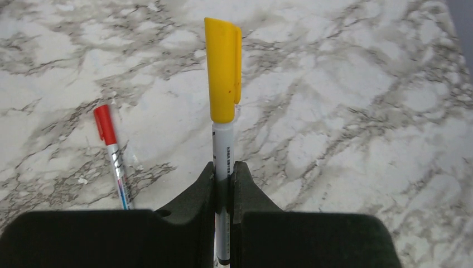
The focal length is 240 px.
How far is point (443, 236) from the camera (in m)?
0.395
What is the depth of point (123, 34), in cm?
26.5
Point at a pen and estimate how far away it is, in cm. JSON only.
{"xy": [101, 111], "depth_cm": 24.4}
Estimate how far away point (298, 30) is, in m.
0.336
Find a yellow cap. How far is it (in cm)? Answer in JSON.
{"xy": [222, 32], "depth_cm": 9.0}
